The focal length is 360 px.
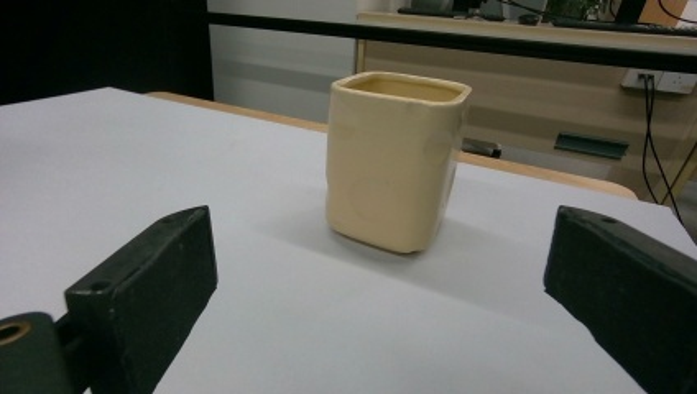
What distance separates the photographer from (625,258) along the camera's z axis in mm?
69

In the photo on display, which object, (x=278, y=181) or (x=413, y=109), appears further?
(x=278, y=181)

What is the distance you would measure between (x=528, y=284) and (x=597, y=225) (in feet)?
0.583

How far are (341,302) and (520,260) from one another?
5.41 inches

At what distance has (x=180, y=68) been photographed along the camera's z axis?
58.62 inches

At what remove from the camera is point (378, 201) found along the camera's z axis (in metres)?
0.233

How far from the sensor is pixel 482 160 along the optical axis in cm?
47.8

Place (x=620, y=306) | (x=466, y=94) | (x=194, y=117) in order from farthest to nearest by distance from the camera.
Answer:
(x=194, y=117), (x=466, y=94), (x=620, y=306)

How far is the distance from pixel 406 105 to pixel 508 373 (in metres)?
0.148

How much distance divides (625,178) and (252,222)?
1428 millimetres

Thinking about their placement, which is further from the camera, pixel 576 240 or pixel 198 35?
pixel 198 35

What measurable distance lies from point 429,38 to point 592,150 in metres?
0.717

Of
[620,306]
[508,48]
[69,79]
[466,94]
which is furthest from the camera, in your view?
[69,79]

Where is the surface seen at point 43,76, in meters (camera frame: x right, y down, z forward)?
(-0.938, -0.371, 1.094)

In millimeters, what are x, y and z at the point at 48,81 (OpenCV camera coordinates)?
(-937, -362, 1110)

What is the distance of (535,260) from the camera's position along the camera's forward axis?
0.845ft

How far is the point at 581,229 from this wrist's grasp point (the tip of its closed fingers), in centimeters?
5.5

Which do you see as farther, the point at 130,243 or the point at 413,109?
the point at 413,109

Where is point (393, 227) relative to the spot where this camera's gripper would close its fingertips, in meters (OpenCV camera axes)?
(0.022, 0.014, 0.125)

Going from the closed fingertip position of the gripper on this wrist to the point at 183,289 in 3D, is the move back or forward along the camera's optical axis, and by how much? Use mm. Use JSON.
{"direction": "back", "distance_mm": 37}

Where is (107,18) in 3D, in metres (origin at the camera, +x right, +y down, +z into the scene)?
(-0.841, -0.624, 1.241)

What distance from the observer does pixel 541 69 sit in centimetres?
120.0

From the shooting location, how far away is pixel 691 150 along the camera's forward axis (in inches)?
44.04

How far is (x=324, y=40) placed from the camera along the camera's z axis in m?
1.481

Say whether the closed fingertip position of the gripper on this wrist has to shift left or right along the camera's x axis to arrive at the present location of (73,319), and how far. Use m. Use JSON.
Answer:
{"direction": "left", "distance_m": 0.052}

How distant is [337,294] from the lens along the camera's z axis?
0.217 metres

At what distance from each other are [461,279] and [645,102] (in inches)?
50.45
